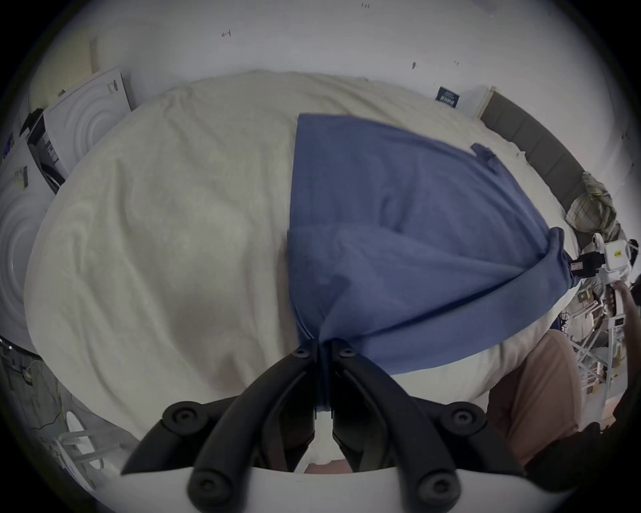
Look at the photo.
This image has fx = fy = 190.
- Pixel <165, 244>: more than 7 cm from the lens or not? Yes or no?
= yes
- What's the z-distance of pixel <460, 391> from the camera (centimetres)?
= 12
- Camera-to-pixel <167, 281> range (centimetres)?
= 12
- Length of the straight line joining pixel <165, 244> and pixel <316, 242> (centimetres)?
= 14
